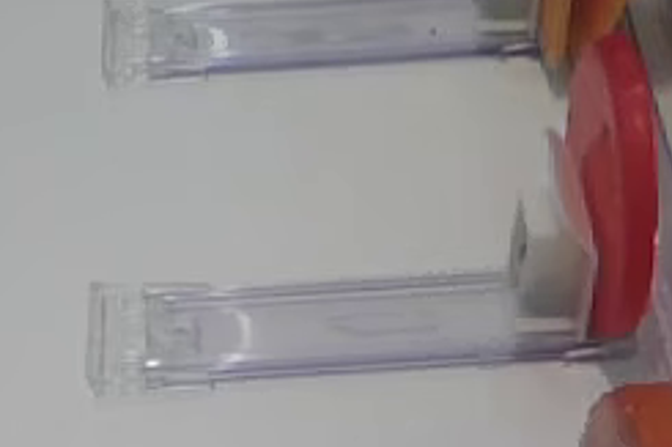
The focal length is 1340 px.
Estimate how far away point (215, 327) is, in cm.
40.8
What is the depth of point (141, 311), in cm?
41.2
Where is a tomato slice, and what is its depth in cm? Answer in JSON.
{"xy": [613, 141], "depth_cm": 34.4}
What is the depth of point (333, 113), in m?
0.462
